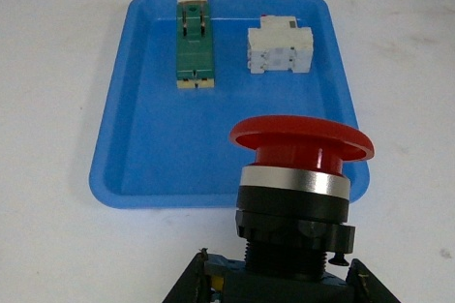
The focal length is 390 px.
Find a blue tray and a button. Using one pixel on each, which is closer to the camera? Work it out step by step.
Blue tray: pixel (146, 144), depth ≈ 41.6 cm
Button: pixel (298, 199), depth ≈ 8.6 cm
Compare the depths: 8.6 < 41.6
Closer to the camera: button
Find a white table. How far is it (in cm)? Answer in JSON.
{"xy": [16, 179], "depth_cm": 39.1}
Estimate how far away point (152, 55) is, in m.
0.493
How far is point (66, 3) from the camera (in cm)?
55.1
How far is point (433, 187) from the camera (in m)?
0.394
